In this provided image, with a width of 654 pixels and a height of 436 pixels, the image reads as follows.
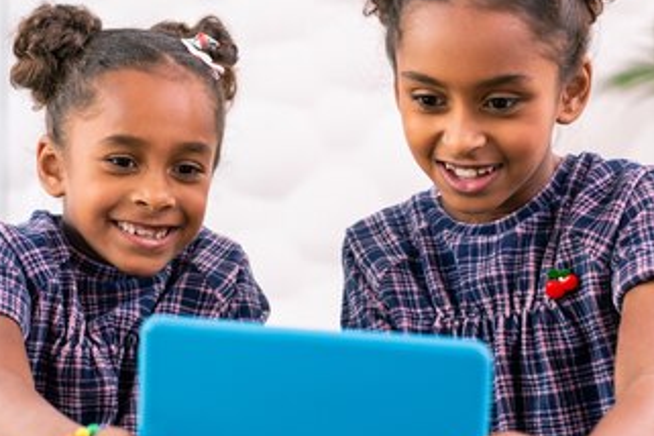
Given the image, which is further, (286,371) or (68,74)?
(68,74)

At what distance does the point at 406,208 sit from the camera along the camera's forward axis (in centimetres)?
178

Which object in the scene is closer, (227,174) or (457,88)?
(457,88)

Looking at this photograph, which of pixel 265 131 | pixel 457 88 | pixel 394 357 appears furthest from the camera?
pixel 265 131

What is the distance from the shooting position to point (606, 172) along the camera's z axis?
165cm

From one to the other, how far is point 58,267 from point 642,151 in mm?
2150

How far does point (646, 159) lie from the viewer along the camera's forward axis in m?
3.48

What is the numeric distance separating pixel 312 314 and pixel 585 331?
1987 millimetres

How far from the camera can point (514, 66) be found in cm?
155

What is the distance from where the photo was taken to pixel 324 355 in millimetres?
929

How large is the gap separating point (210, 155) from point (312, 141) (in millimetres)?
1856

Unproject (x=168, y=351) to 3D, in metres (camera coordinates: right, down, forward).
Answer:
(-0.10, 0.09, 0.95)

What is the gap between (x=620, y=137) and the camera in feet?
11.4

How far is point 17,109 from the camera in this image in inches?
138

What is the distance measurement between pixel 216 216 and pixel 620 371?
2.25 m

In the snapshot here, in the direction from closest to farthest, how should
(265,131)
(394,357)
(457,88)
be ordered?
(394,357), (457,88), (265,131)

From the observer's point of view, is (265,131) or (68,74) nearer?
(68,74)

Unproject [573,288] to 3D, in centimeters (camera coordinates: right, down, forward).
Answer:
(27, 8, 162)

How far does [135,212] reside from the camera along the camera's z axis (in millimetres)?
1592

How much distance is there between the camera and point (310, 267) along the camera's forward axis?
3.56 metres

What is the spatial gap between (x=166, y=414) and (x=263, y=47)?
2575mm

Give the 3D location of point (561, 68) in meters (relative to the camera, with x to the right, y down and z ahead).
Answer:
(0.26, -0.17, 1.62)

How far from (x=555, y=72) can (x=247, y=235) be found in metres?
2.02
